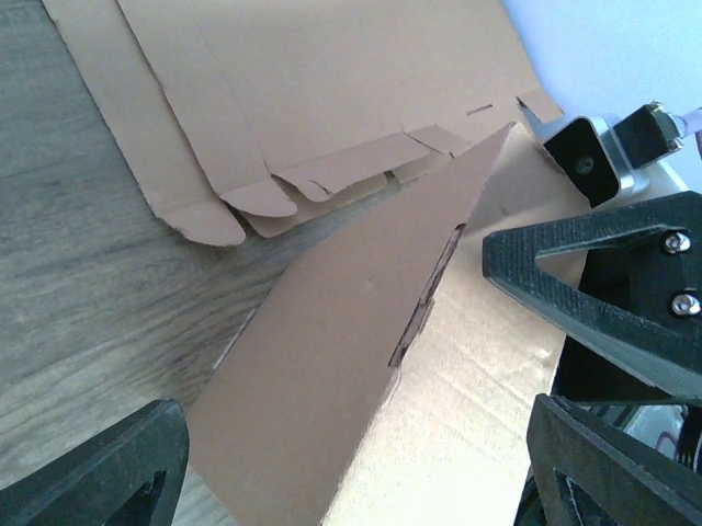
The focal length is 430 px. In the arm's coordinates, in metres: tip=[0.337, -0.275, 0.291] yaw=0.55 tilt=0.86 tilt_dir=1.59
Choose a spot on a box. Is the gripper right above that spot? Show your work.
Box: at (369, 400)
Spot straight below the gripper: (176, 400)
Gap right in the picture: about 0.022 m
Gap up in the picture: about 0.004 m
Picture right, in the arm's axes = (cos(yaw), sin(yaw)) = (cos(0.55), sin(0.55)) = (0.853, 0.523)
Picture up, in the arm's axes = (-sin(yaw), cos(yaw)) = (-0.523, 0.853)
Move = gap right * picture right + gap up * picture up = 0.022 * (0.853, 0.523) + 0.004 * (-0.523, 0.853) = (0.017, 0.015) m
Goal = tip + move = (0.337, -0.275) + (0.017, 0.015) = (0.354, -0.260) m
Distance to move = sqrt(0.017^2 + 0.015^2) = 0.023 m
Lined up (within 0.02 m)? 0.023 >= 0.02, so no
